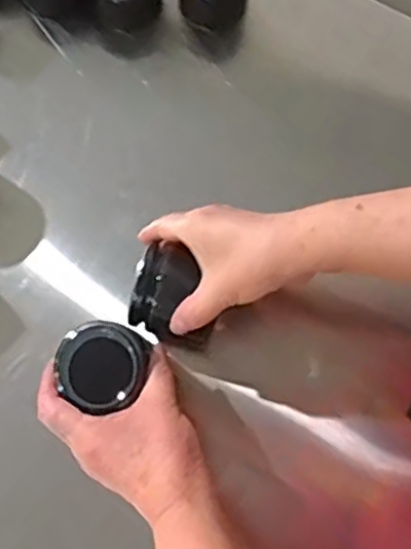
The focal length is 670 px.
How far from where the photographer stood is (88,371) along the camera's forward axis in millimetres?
485

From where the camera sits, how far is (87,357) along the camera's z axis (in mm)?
485

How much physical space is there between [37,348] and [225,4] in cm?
34.6

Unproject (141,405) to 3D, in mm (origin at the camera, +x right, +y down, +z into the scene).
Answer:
(-44, 88, 468)

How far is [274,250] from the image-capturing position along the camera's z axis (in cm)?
43.9

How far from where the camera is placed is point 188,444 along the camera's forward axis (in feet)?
1.484

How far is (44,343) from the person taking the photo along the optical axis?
1.848 ft

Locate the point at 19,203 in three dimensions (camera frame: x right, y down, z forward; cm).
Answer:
(-16.2, -6.2, 57.2)

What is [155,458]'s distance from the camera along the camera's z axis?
0.449 meters

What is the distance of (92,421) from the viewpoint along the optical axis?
46.7 cm

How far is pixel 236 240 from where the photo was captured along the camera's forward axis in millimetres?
454

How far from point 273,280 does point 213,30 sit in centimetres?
29.4

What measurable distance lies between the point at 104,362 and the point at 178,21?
1.102 ft

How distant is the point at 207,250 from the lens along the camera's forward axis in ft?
1.534

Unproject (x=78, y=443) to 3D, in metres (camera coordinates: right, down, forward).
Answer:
(-0.085, 0.111, 0.462)

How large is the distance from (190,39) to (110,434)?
381 mm
